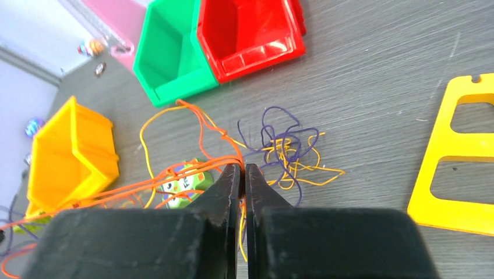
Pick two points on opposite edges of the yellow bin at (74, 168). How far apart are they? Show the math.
Real span ~ 15.3 cm
Edges: (32, 155), (117, 160)
Span in pixels = sqrt((117 - 32)**2 + (160 - 155)**2) = 85 px
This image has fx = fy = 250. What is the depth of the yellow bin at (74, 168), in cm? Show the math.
Depth = focal length * real span / span in pixels = 250 * 15.3 / 85 = 45.0 cm
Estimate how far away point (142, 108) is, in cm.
46.2
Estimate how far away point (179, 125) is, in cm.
39.0
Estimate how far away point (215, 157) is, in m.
0.33
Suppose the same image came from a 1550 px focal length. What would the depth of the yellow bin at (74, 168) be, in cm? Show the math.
Depth = focal length * real span / span in pixels = 1550 * 15.3 / 85 = 279.0 cm
